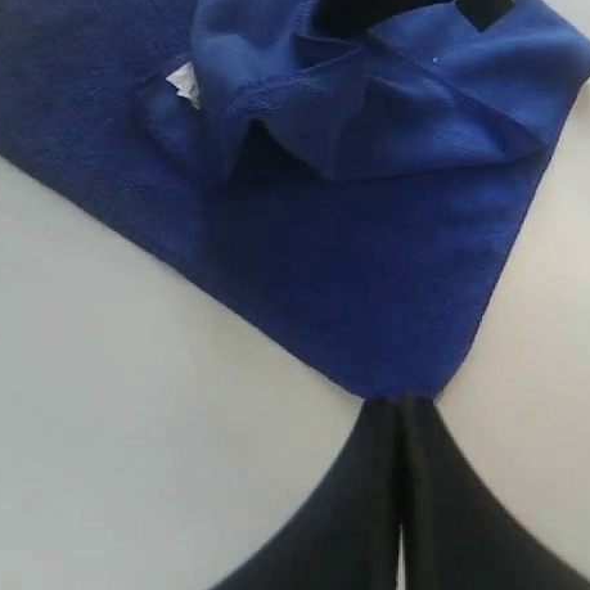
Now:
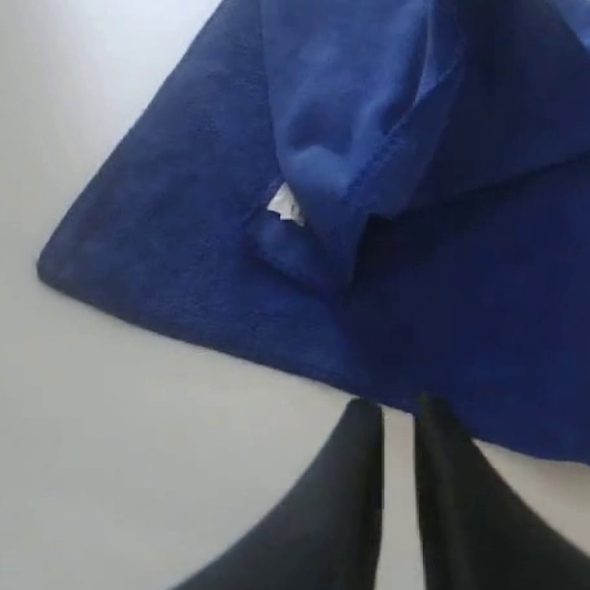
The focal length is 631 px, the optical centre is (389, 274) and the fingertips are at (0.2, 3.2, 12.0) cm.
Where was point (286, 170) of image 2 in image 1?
[195, 47]
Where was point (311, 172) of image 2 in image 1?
[219, 58]
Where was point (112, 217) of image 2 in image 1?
out of view
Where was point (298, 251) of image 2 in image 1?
[185, 132]
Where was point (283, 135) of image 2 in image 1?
[204, 11]
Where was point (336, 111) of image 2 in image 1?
[261, 12]
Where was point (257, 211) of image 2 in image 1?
[155, 78]
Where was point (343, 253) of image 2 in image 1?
[223, 147]
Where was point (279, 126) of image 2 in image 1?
[202, 1]
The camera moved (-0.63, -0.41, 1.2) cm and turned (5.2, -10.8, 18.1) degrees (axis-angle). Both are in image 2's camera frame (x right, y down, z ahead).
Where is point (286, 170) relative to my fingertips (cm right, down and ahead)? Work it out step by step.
Match in image 1: (195, 47)
Lens distortion: small, but the point shifts too little to triangulate reliably
Estimated depth ≈ 32.6 cm
Right of the camera = (x - centre x) · depth / focal length = (286 - 389) · 32.6 / 631 = -5.3 cm
Down from the camera = (y - centre y) · depth / focal length = (170 - 274) · 32.6 / 631 = -5.4 cm
From the fingertips = (right, down, depth) - fingertips = (-5.3, -5.4, 32.6) - (0.2, 3.2, 12.0) = (-5.5, -8.6, 20.6) cm
Between the fingers? no
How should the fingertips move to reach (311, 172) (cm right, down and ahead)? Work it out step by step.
Match in image 1: (219, 58)
Lens distortion: small, but the point shifts too little to triangulate reliably
Estimated depth ≈ 31.4 cm
Right of the camera = (x - centre x) · depth / focal length = (311 - 389) · 31.4 / 631 = -3.9 cm
Down from the camera = (y - centre y) · depth / focal length = (172 - 274) · 31.4 / 631 = -5.1 cm
From the fingertips = (right, down, depth) - fingertips = (-3.9, -5.1, 31.4) - (0.2, 3.2, 12.0) = (-4.1, -8.3, 19.4) cm
Between the fingers? no
